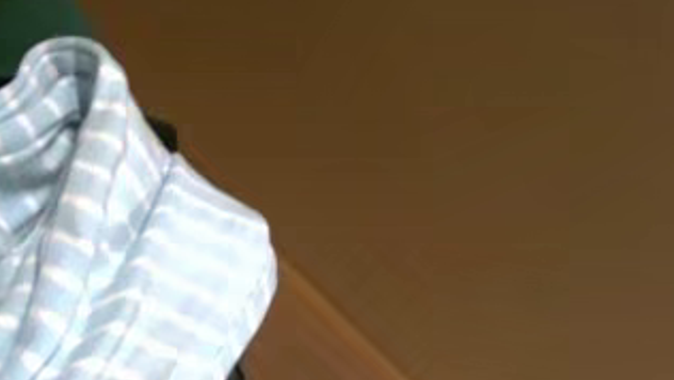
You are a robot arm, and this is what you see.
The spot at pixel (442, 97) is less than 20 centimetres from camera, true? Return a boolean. false
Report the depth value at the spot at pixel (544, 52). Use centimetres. The estimated depth of the spot at pixel (544, 52) from the camera is 32.5 centimetres.
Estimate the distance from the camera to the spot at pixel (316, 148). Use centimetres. The camera sees the spot at pixel (316, 148) at a depth of 39.6 centimetres.
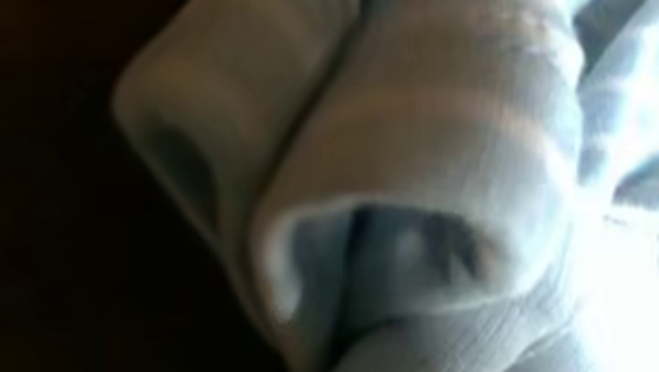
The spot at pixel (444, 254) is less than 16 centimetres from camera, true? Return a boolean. true
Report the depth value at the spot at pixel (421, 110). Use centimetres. The estimated depth of the spot at pixel (421, 110) from the camera is 6.5 centimetres.
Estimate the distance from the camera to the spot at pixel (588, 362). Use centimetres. The camera sees the spot at pixel (588, 362) at a depth of 9.0 centimetres.
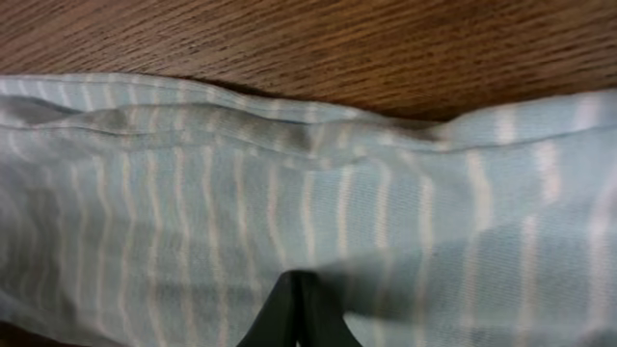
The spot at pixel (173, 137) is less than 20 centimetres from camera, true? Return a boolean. true
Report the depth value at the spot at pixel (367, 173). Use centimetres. The estimated depth of the spot at pixel (367, 173) from the camera is 8.3 centimetres.
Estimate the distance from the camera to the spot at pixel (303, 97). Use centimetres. The camera sees the spot at pixel (303, 97) at a depth of 8.7 centimetres.
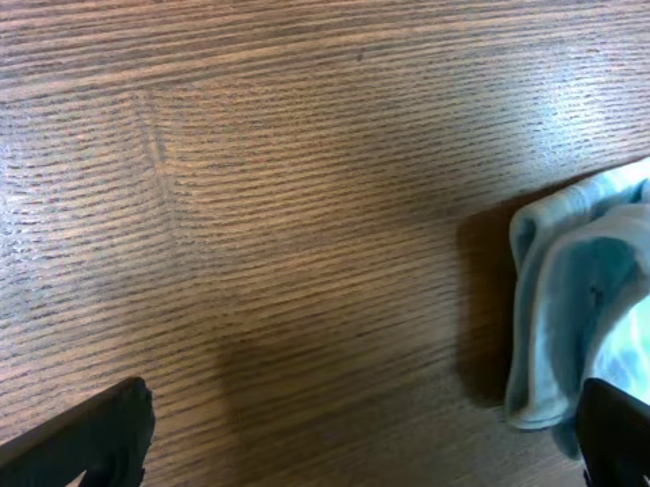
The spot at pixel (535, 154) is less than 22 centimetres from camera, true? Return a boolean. true
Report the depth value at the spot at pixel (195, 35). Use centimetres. The estimated depth of the spot at pixel (195, 35) from the camera is 11.6 centimetres.
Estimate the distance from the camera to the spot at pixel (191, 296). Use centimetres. The camera sees the spot at pixel (191, 296) at a depth of 12.6 centimetres.
